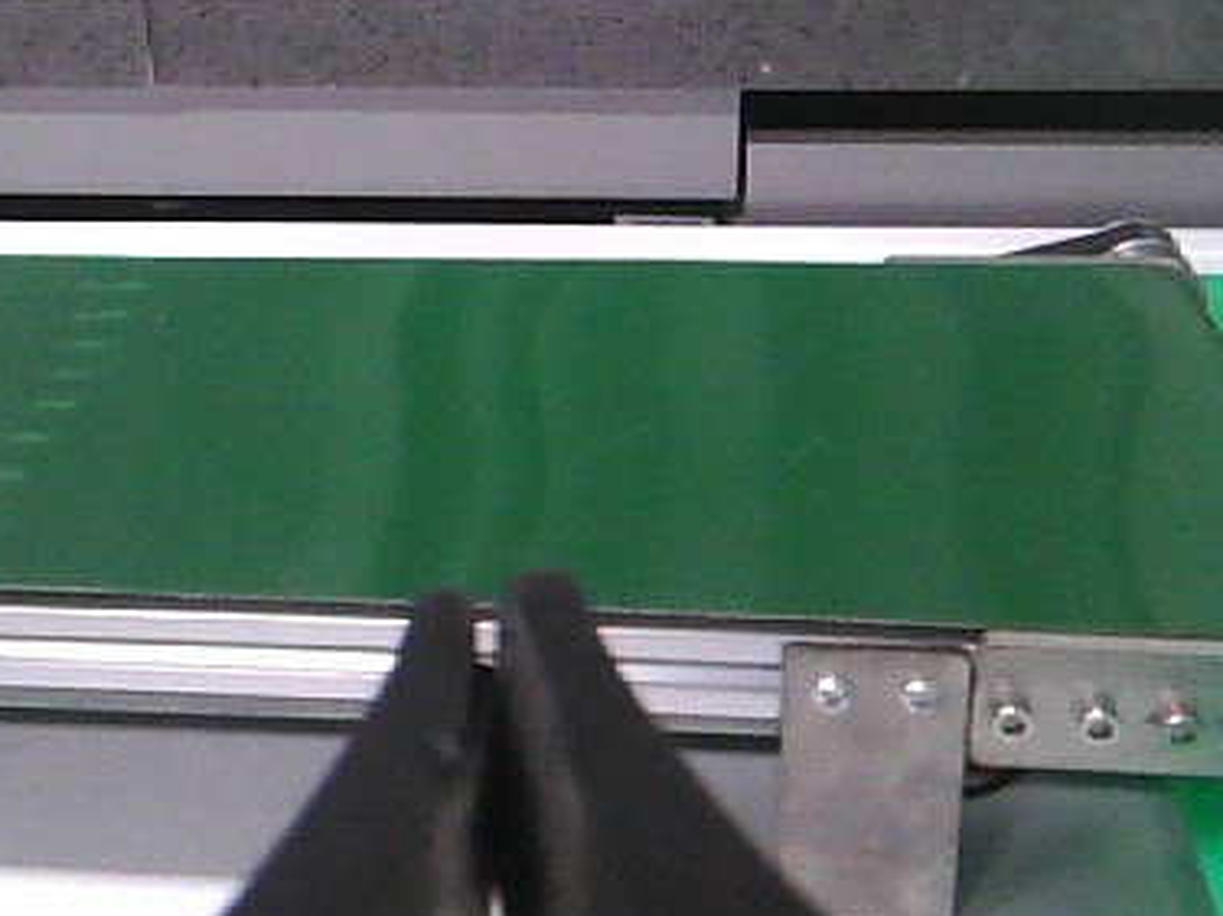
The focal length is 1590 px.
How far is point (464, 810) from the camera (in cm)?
8.4
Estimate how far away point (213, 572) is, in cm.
32.0
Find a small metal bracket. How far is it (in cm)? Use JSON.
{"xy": [872, 712], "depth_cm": 29.2}
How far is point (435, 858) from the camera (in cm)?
7.9
